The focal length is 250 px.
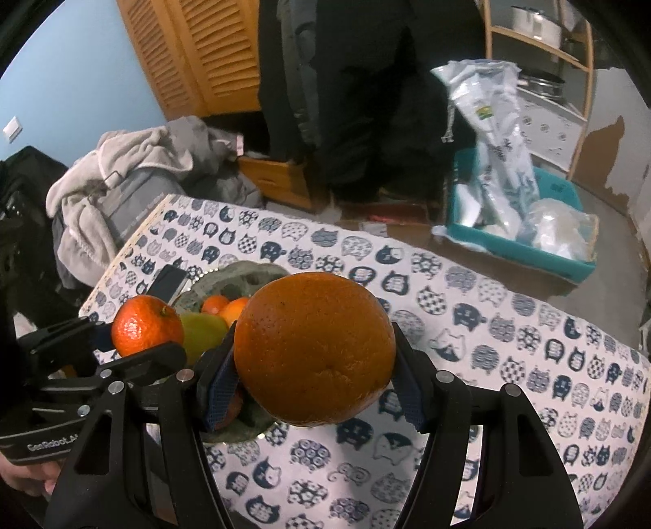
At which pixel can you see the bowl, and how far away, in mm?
(244, 273), 387 mm

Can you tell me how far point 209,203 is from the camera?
482mm

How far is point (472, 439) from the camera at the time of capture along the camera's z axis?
0.190 meters

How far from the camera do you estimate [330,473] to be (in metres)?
0.189

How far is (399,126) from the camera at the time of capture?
47.2cm

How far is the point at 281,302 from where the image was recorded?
0.084 metres

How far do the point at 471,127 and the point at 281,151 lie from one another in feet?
1.530

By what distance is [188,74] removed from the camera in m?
0.628

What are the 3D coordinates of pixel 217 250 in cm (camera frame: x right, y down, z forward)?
(-17.7, -2.4, 43.5)

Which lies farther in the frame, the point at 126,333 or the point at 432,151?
the point at 432,151

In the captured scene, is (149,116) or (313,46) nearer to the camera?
(313,46)

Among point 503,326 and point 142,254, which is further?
point 142,254

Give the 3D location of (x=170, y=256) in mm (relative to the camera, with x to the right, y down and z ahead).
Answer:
(-295, -15, 455)

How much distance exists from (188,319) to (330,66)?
45.4 cm

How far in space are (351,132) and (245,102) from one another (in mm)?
424

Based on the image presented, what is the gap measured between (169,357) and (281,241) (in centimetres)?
29.4

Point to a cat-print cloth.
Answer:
(509, 346)

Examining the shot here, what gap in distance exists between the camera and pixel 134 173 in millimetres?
471

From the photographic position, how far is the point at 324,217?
930 millimetres
